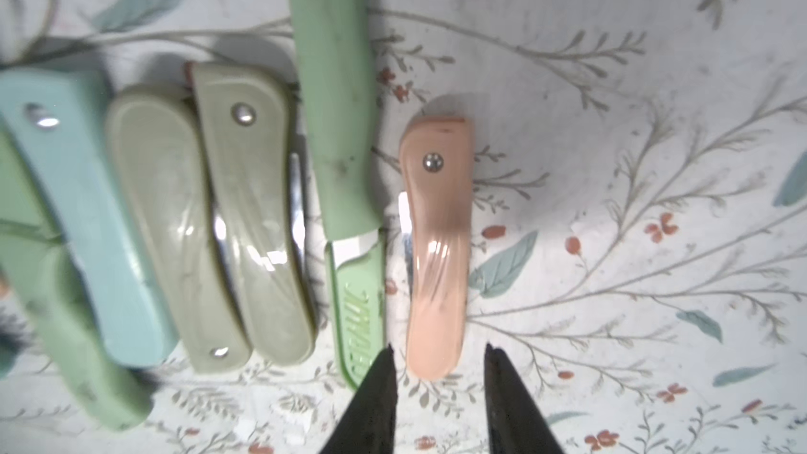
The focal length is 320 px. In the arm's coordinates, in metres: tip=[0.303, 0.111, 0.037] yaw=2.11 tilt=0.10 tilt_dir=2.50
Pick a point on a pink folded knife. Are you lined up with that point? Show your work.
Pink folded knife: pixel (437, 241)
Going straight down, the gripper lands at: (444, 314)
Offset right in the image ≈ -0.002 m
Offset up in the image ≈ 0.028 m
Image right, in the arm's axes = (cos(yaw), sin(yaw)) = (cos(2.11), sin(2.11)) = (-0.513, 0.858)
Image up, in the arm's axes = (-sin(yaw), cos(yaw)) = (-0.858, -0.513)
Move = offset right × image right + offset up × image up = -0.002 × (-0.513, 0.858) + 0.028 × (-0.858, -0.513) = (-0.023, -0.016) m
Goal = tip + move = (0.303, 0.111) + (-0.023, -0.016) = (0.280, 0.095) m
Length of the move = √((-0.023)² + (-0.016)²) = 0.028 m
Lined up (within 0.02 m)? 0.028 ≥ 0.02, so no
